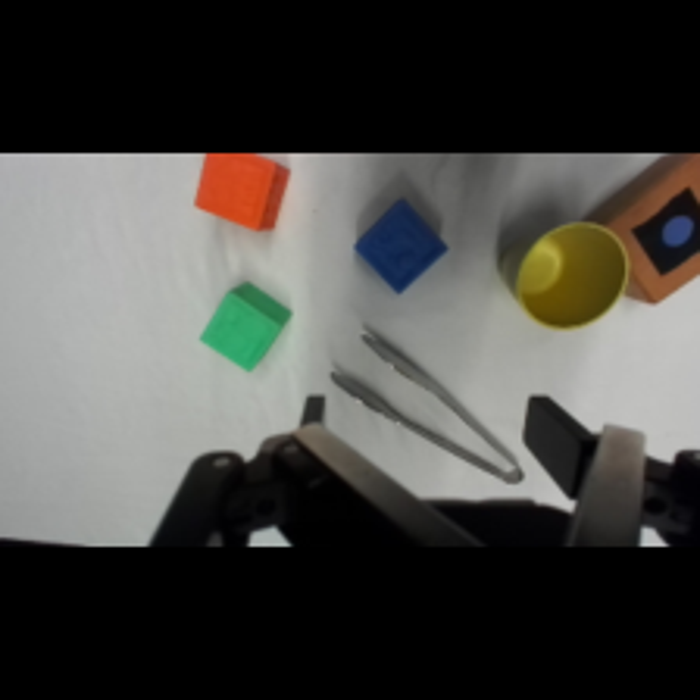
### Suppose the camera sits at the origin with axes x right, y down, z forward. Where, in cm, is the yellow cup?
[19.4, -6.9, 33.1]

